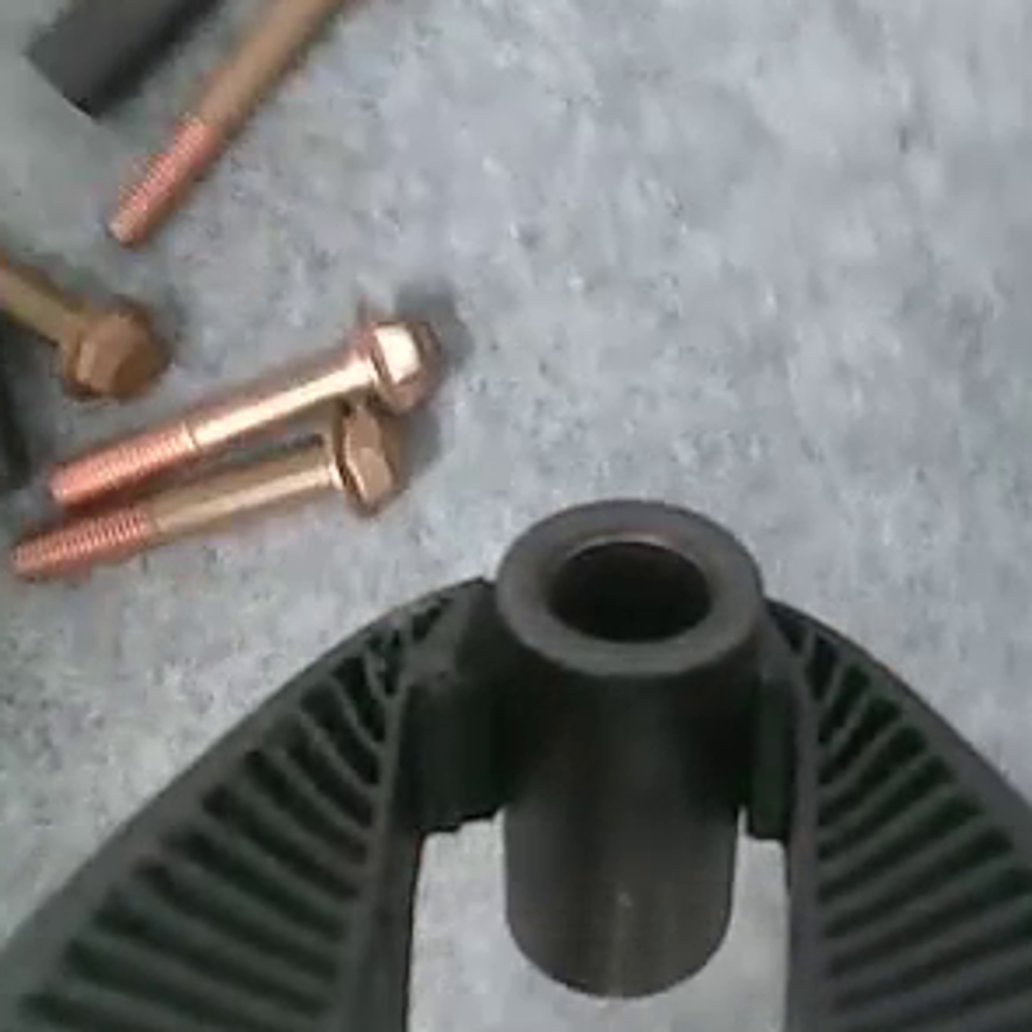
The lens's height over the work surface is 28.0 cm.
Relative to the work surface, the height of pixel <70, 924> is 19.1 cm.
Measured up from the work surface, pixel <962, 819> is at 17.0 cm.
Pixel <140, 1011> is 19.5 cm above the work surface.
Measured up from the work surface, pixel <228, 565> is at 0.0 cm.
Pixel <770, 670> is 15.6 cm above the work surface.
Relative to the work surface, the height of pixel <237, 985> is 19.1 cm.
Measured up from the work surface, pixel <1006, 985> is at 18.5 cm.
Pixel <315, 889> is 18.3 cm above the work surface.
